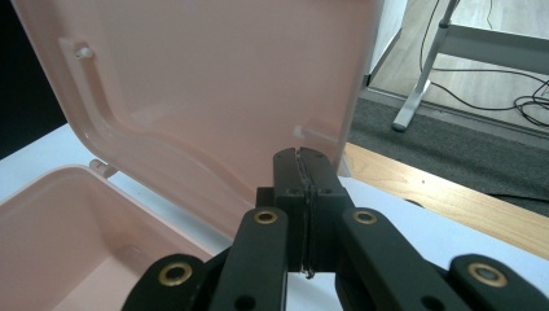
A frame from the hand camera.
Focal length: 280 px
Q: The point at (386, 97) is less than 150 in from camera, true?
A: yes
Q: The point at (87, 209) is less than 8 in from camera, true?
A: no
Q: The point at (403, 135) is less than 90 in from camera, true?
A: yes
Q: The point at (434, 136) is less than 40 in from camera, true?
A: no
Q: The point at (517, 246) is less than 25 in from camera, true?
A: yes
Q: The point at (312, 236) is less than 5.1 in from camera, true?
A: yes
